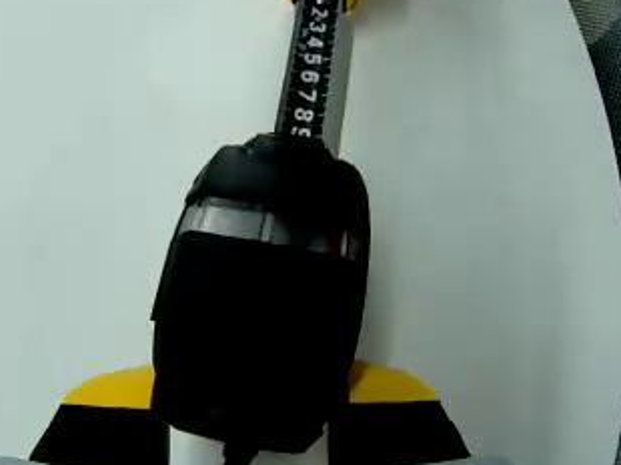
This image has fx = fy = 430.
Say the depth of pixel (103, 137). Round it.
Roughly 19 centimetres from the viewpoint.
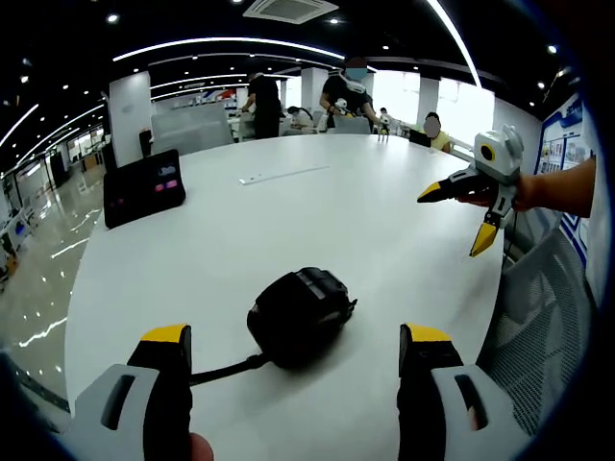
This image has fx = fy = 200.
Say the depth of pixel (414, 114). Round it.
Roughly 428 centimetres from the viewpoint.
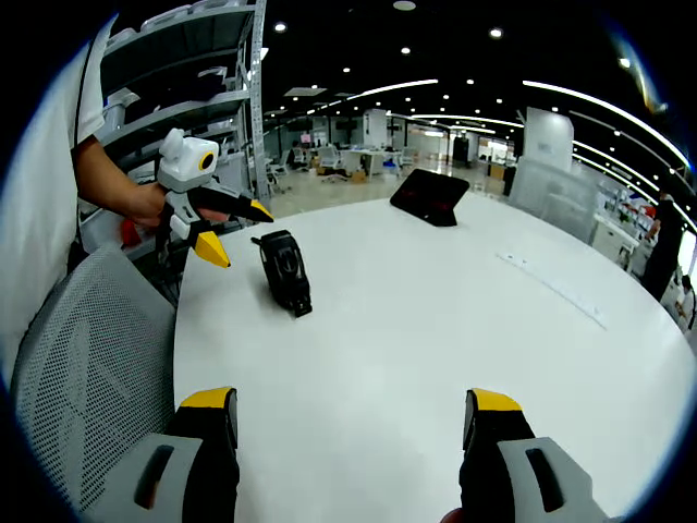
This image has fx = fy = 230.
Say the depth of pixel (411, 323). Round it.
Roughly 27 centimetres from the viewpoint.
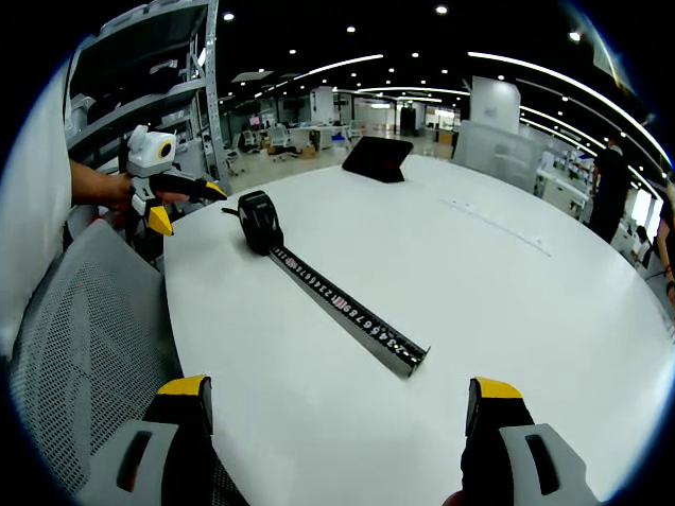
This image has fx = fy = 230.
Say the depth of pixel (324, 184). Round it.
Roughly 58 centimetres from the viewpoint.
